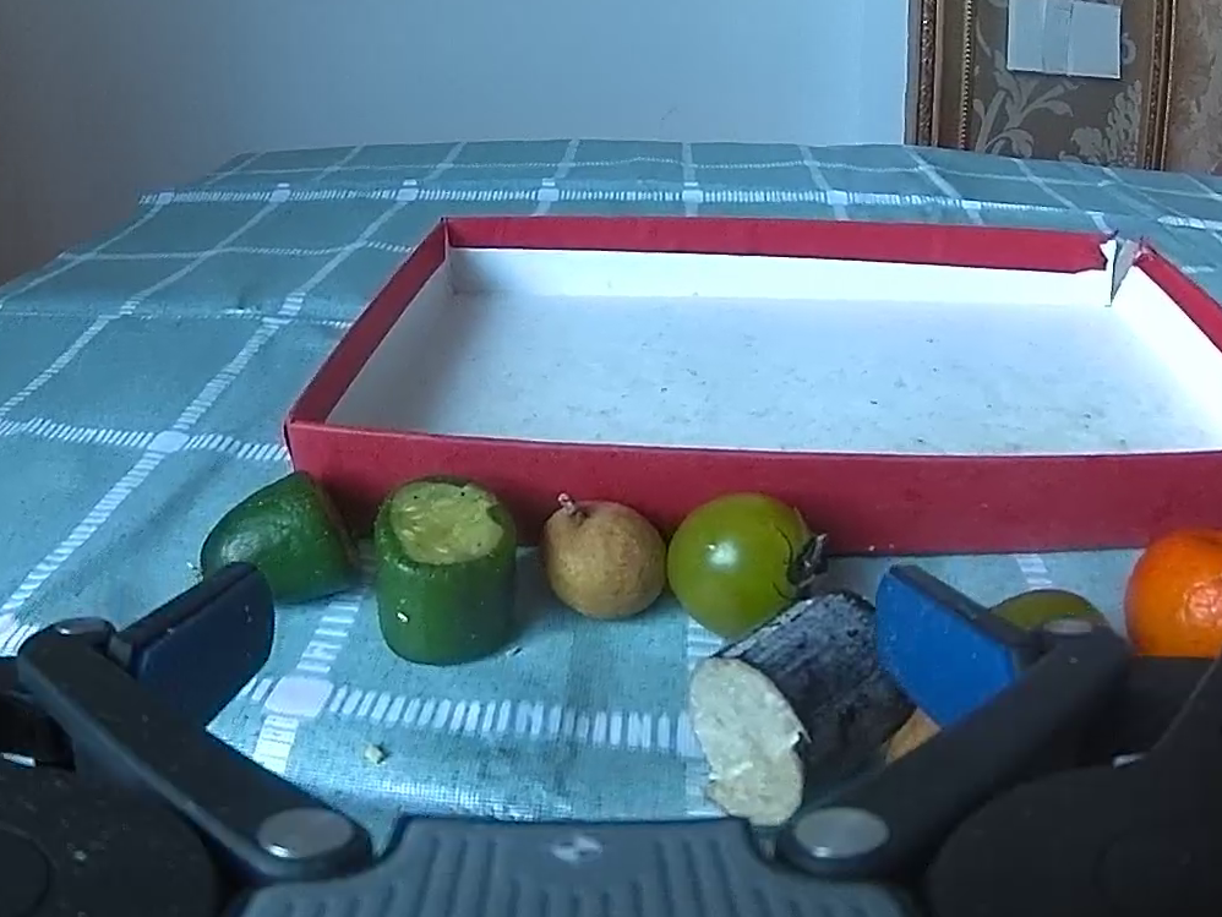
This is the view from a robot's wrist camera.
the small brown fruit @ column 598, row 549 how wide
(A) 2.9 cm (B) 7.5 cm (C) 4.6 cm
Answer: (A) 2.9 cm
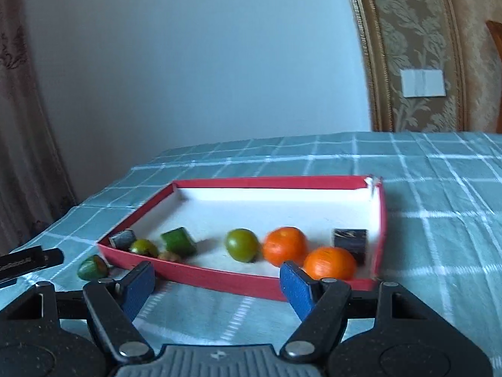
the green tomato @ column 242, row 245 how wide
(A) 2.2 cm (B) 3.6 cm
Answer: (B) 3.6 cm
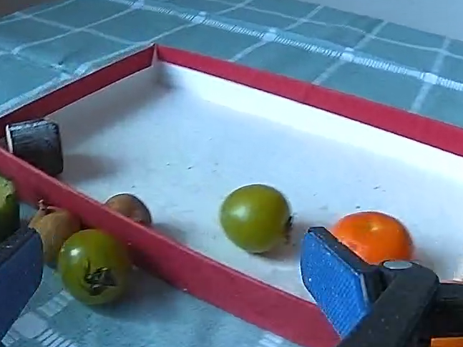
the green fruit @ column 255, row 218 how wide
(A) 3.4 cm (B) 1.6 cm
Answer: (A) 3.4 cm
